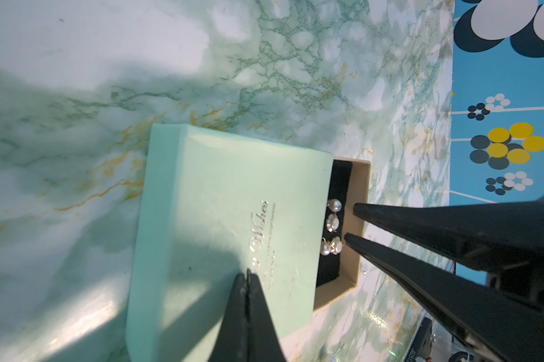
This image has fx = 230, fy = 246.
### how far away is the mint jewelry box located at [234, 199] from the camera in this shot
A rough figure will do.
93 millimeters.

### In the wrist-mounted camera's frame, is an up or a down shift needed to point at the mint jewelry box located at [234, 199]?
Up.

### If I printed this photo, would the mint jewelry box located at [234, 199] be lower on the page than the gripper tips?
No.

